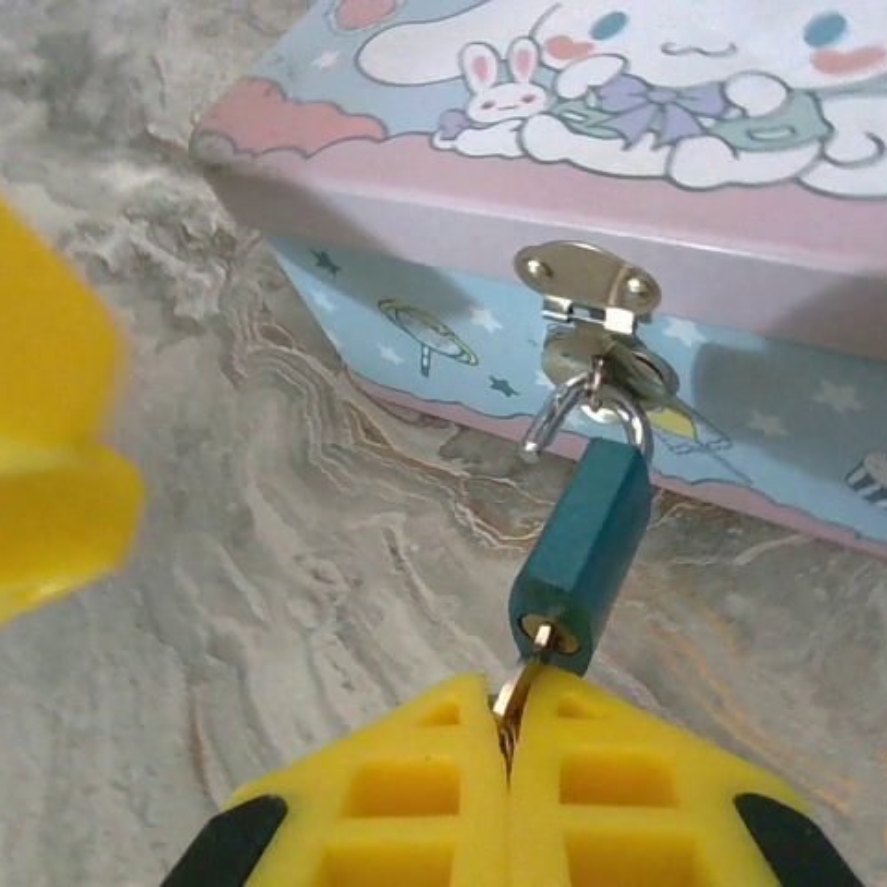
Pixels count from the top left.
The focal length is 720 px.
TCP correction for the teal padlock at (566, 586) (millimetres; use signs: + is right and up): 7, 21
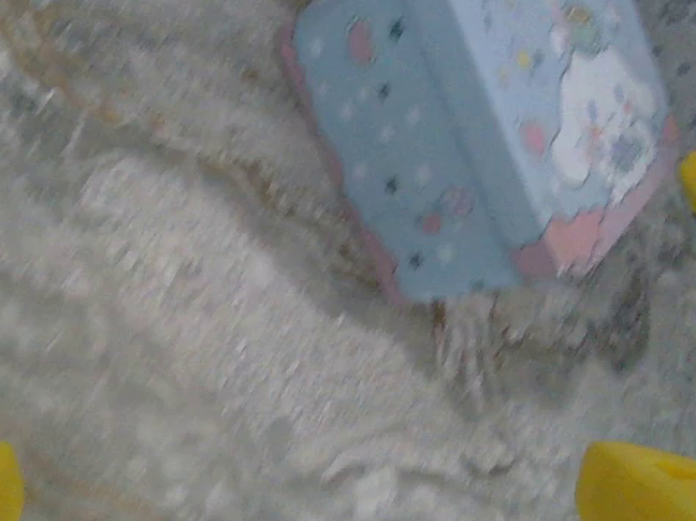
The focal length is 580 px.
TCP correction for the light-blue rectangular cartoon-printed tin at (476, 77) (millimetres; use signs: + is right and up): 54, 46
